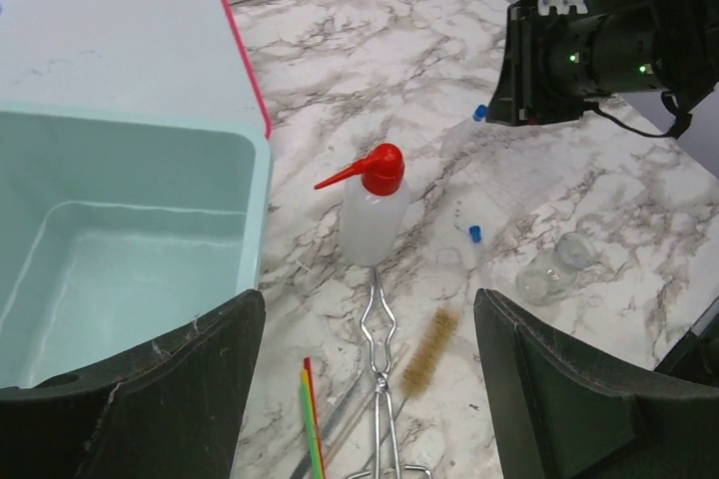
Operator: If the camera panned right, would the bottle near <548, 274>'s distance from the centre of the view grow?
Robot: no
Operator: Is the blue cap near <474, 230> closest to the right or left edge of the photo?
Robot: right
